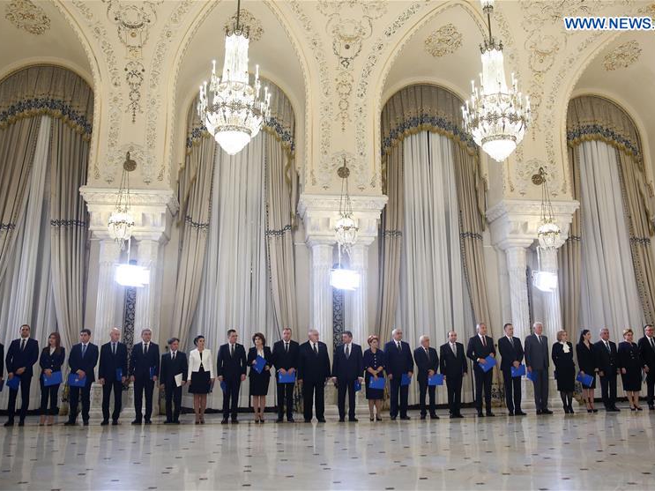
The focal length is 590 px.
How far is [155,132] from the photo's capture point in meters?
10.3

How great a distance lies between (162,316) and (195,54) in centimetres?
493

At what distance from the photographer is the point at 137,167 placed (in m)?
10.1

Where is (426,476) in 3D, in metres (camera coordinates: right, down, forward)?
(0.72, 1.68, 4.35)

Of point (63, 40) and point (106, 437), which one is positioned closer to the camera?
point (106, 437)

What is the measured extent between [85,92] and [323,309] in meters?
6.44

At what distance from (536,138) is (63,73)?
9.33m

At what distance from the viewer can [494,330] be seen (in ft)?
37.9

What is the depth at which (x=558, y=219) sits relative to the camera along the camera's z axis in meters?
11.0

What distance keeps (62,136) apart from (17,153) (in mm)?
889

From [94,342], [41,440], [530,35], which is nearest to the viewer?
[41,440]

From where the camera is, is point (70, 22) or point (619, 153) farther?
point (619, 153)

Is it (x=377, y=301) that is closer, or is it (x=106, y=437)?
(x=106, y=437)

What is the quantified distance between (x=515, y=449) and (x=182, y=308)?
668cm

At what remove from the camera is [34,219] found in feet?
35.5

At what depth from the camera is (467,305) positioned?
11.7 m

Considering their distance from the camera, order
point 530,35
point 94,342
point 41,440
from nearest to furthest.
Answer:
point 41,440, point 94,342, point 530,35

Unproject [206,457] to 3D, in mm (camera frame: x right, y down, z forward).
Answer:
(-1074, 1888, 5230)

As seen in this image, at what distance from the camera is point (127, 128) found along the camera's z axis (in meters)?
10.2

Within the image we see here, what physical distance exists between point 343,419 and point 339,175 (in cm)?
416

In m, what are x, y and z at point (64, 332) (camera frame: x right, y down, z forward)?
(-4.58, 1.52, 10.16)

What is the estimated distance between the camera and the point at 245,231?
1136cm

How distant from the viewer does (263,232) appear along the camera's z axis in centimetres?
1140
